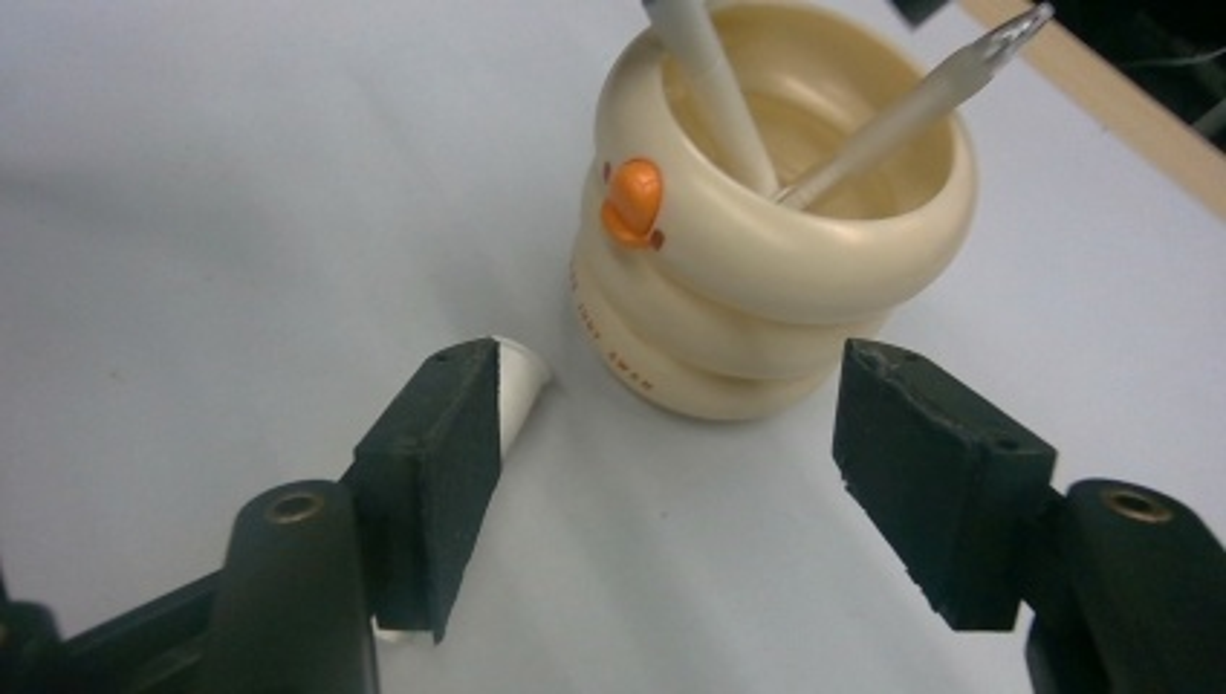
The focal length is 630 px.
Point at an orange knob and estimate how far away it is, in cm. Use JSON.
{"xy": [637, 180], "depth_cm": 14.4}
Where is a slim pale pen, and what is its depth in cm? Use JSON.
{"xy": [967, 67], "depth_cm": 15.2}
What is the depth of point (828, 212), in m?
0.218
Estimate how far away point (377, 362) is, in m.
0.212
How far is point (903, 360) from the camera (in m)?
0.093
